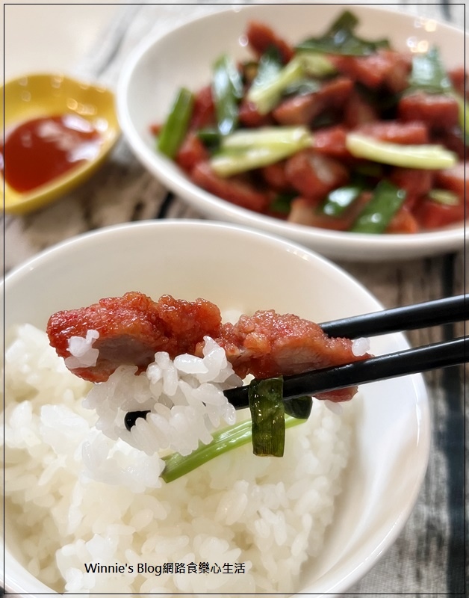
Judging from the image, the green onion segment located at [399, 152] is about 0.049 meters long.
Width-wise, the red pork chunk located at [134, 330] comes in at 0.018 meters.
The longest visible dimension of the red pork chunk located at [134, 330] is 0.041 meters.
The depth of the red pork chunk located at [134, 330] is 0.187 meters.
